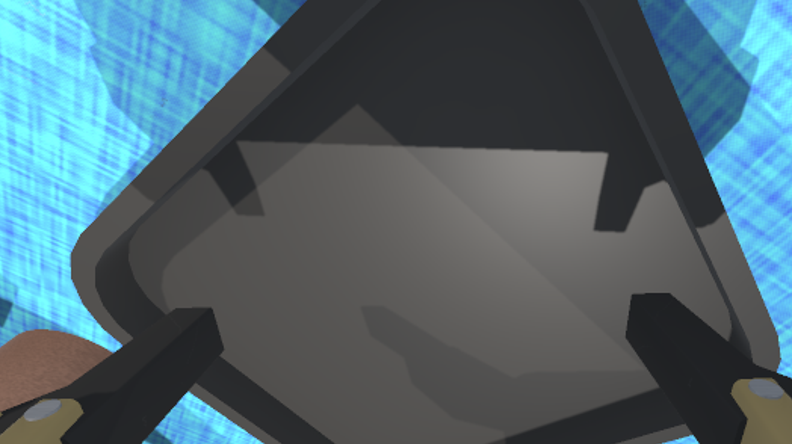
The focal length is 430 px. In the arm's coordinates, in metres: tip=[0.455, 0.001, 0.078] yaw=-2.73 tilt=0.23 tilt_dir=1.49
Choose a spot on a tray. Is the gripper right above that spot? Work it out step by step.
Tray: pixel (437, 215)
Where the gripper would land: (443, 238)
Gap right in the picture ≈ -0.002 m
Gap up in the picture ≈ 0.008 m
Picture right, in the arm's axes = (cos(yaw), sin(yaw)) = (cos(-2.73), sin(-2.73)) = (-0.916, -0.400)
Picture up, in the arm's axes = (-sin(yaw), cos(yaw)) = (0.400, -0.916)
Move = gap right · picture right + gap up · picture up = -0.002 · (-0.916, -0.400) + 0.008 · (0.400, -0.916) = (0.005, -0.007) m
Target = tip + move = (0.455, 0.001) + (0.005, -0.007) = (0.460, -0.006) m
Length of the move = √(0.005² + (-0.007)²) = 0.009 m
Lined up (within 0.02 m)? 0.009 < 0.02, so yes
